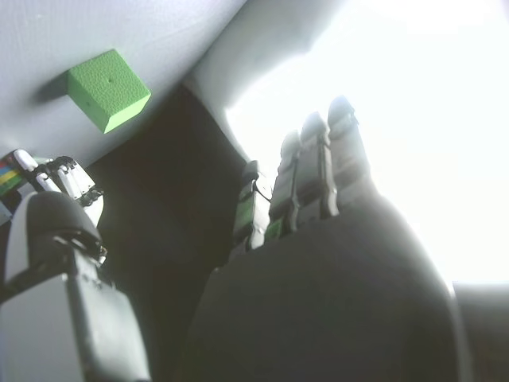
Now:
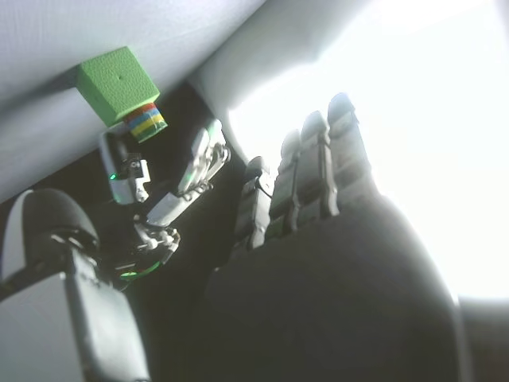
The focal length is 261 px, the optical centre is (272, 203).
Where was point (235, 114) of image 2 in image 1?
[232, 112]
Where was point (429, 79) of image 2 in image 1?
[425, 58]
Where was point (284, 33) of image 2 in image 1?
[274, 25]
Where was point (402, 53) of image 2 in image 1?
[396, 34]
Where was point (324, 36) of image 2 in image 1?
[315, 24]
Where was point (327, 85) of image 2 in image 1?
[321, 74]
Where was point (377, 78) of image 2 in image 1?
[372, 62]
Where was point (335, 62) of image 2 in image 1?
[328, 50]
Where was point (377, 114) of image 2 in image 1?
[375, 99]
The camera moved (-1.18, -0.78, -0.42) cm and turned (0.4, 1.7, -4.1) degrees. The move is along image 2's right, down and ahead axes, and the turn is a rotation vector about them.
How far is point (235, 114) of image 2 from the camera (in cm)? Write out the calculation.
Same point in image 1: (232, 112)
Lens distortion: small
With the camera's turn undone = (232, 112) rotated by (-0.4, -1.7, 4.1) degrees = (231, 111)
Shift in x = 231 - 235 = -4 px, too small to triangulate
Depth ≈ 71.9 cm
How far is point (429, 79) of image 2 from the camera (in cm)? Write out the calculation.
Same point in image 1: (425, 58)
Lens distortion: small
With the camera's turn undone = (425, 58) rotated by (-0.4, -1.7, 4.1) degrees = (424, 74)
Shift in x = 424 - 429 = -5 px, too small to triangulate
Depth ≈ 52.4 cm
